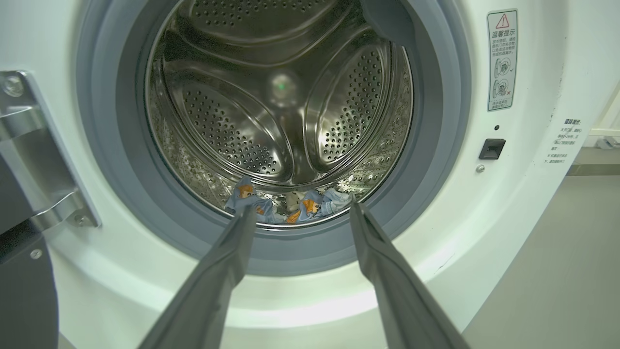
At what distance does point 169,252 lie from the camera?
0.840 feet

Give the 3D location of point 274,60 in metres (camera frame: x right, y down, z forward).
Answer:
(-0.064, -0.204, 0.449)

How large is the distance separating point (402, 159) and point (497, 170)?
9.5 centimetres

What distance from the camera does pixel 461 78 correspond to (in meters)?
0.20

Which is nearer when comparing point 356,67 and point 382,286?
point 382,286

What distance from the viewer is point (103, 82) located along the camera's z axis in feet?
0.55

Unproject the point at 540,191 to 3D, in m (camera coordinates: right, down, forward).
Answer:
(0.248, 0.024, 0.248)

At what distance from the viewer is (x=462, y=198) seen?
0.26 meters

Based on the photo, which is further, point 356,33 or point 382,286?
point 356,33

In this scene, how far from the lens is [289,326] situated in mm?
315

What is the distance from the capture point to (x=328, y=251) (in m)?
0.29

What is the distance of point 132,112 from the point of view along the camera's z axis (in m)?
0.21

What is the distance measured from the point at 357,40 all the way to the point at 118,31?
1.336ft

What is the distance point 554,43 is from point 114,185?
38.3cm

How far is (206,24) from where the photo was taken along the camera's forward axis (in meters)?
0.41

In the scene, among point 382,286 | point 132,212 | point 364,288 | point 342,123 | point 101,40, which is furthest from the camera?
point 342,123

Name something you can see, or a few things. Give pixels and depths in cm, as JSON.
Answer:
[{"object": "drum", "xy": [271, 106], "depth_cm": 50.7}]

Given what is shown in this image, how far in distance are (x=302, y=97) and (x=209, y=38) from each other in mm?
200
